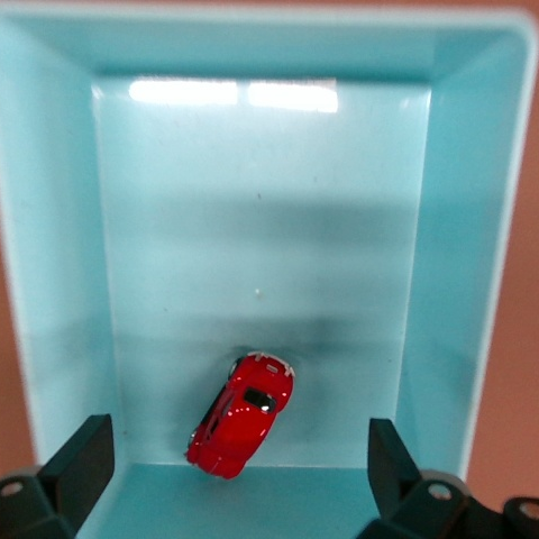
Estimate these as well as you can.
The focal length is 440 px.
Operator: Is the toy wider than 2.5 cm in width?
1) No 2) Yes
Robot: 2
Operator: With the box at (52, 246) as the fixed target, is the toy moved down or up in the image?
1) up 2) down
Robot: 1
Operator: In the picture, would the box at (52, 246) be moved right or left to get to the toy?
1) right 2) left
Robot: 1
